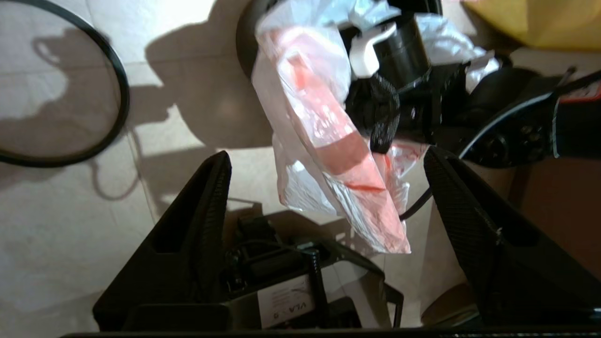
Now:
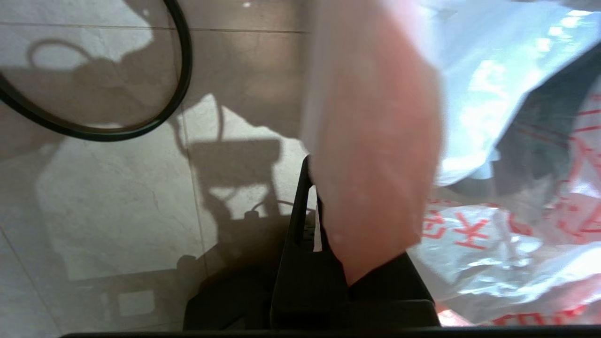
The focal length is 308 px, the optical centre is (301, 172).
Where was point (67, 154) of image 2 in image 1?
[23, 184]
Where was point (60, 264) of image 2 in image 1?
[24, 295]
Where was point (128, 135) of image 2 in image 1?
[80, 159]
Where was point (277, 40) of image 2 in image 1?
[197, 64]
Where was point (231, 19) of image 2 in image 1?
[156, 53]
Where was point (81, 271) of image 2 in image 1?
[47, 298]
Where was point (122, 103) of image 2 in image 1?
[71, 132]
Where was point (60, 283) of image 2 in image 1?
[25, 315]
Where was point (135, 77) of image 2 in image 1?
[80, 109]
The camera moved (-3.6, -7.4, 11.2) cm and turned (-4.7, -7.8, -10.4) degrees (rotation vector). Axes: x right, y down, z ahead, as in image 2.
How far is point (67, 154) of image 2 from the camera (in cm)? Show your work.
In image 1: (23, 184)
Lens distortion: small
Corrected for the turn = (23, 184) rotated by (4.7, 7.8, 10.4) degrees = (94, 117)
Disparity in y = 117 - 154 = -37 px
Pixels from centre = 117 - 172 = -55 px
Depth = (focal length * move down - pixels from centre * move ahead) / disparity = (308 * (-7.4) - (-55) * 11.2) / (-37) = (-2279.2 - (-616)) / (-37) = -1663.2 / (-37) = 45.0 cm
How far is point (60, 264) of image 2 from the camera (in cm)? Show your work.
In image 1: (24, 295)
Lens distortion: small
Corrected for the turn = (24, 295) rotated by (4.7, 7.8, 10.4) degrees = (84, 214)
Disparity in y = 214 - 264 = -50 px
Pixels from centre = 214 - 172 = 42 px
Depth = (focal length * move down - pixels from centre * move ahead) / disparity = (308 * (-7.4) - 42 * 11.2) / (-50) = (-2279.2 - 470.4) / (-50) = -2749.6 / (-50) = 55.0 cm
